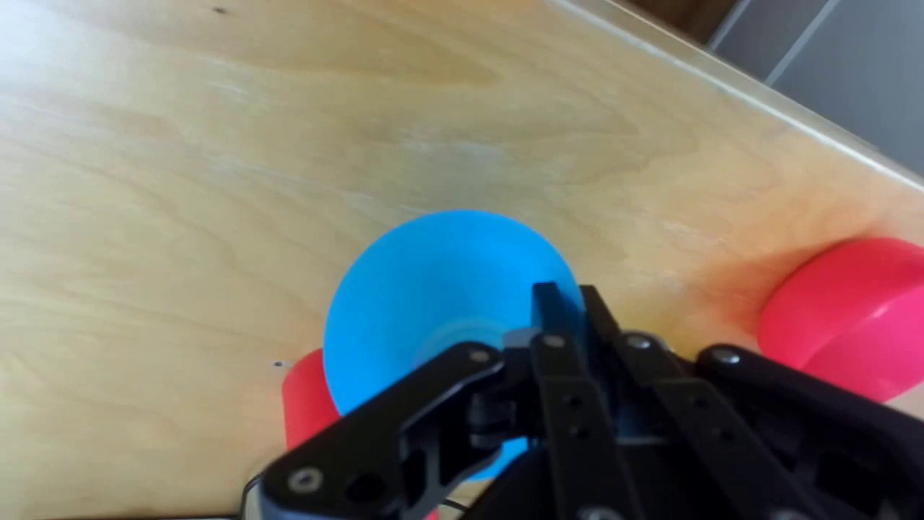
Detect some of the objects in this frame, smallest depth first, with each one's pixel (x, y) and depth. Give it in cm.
red plastic cup: [308, 407]; 24.0 cm
red plastic cup: [851, 318]; 24.3 cm

